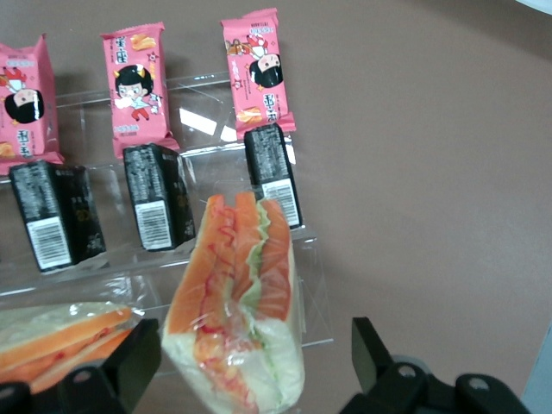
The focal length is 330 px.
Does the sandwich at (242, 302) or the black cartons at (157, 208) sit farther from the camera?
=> The black cartons.
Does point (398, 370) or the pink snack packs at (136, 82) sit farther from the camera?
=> The pink snack packs at (136, 82).
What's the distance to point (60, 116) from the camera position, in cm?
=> 35.5 centimetres.
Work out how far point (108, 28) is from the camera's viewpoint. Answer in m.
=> 0.357 metres.
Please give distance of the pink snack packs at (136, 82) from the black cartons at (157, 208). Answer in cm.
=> 14.0 centimetres.
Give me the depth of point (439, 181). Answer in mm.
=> 386 millimetres.
